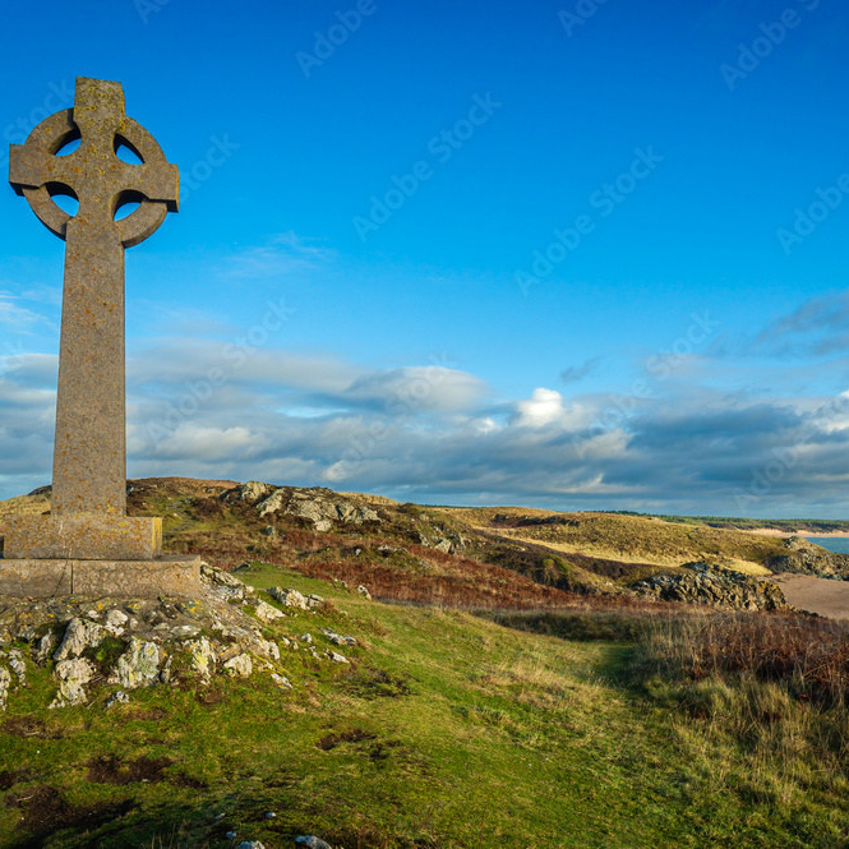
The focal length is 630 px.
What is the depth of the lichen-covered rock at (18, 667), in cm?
569.9
